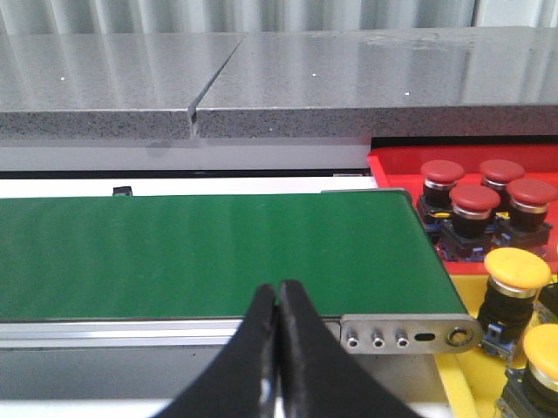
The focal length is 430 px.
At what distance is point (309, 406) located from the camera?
0.062m

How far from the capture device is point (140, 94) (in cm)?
57.4

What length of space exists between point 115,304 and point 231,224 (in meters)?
0.108

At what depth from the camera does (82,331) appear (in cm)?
25.7

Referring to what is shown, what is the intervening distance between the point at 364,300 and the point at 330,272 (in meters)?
0.034

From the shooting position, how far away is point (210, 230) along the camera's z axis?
0.334 metres

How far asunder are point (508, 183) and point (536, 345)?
0.628 feet

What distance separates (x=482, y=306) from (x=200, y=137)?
36.6cm

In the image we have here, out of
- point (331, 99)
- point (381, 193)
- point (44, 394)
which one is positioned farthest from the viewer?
point (331, 99)

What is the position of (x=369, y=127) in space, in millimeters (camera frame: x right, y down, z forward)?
(113, -87, 520)

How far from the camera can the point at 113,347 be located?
0.261 metres

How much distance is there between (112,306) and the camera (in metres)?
0.265

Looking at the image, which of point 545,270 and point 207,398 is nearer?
point 207,398

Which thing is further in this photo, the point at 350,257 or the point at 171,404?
the point at 350,257

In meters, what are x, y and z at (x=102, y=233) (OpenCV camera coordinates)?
(-0.135, 0.027, 0.334)

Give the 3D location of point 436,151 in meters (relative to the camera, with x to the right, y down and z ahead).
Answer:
(0.201, -0.060, 0.540)

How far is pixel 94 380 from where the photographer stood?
0.911ft

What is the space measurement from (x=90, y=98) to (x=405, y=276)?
1.524 feet

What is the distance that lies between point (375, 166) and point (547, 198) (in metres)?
0.197

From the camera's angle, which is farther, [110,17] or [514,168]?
[110,17]

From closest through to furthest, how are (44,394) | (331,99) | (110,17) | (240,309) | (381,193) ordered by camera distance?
(240,309) → (44,394) → (381,193) → (331,99) → (110,17)

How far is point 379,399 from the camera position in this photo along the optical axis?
0.064 meters

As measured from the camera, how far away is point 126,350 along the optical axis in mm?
263
